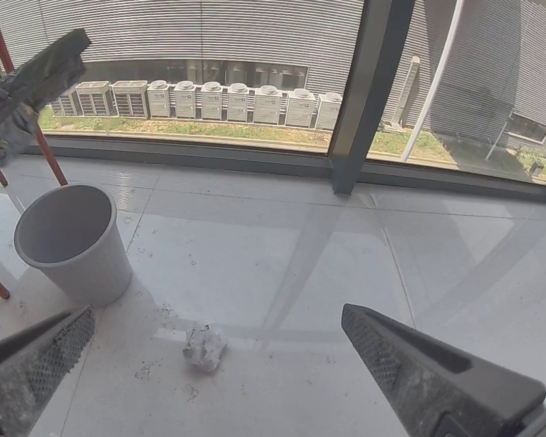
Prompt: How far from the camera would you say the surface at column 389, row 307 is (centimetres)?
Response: 70.6 centimetres

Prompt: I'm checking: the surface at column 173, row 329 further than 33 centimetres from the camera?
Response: Yes

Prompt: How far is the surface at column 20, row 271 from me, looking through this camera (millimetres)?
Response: 546 millimetres

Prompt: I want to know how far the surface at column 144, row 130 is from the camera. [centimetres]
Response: 91.8 centimetres

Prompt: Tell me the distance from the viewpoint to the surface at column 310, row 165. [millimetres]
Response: 985 millimetres

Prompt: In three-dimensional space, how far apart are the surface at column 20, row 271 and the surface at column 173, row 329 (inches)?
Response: 19.5 inches

